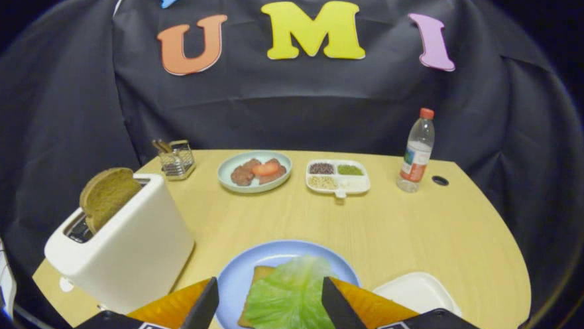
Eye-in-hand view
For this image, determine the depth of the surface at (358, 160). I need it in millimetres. The surface at (358, 160) has a depth from the camera of 658 mm.
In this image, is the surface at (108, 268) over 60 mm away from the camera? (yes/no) yes
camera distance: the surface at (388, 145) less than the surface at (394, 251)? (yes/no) no
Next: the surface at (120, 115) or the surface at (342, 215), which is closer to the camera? Out of the surface at (120, 115) and the surface at (342, 215), closest to the camera is the surface at (342, 215).
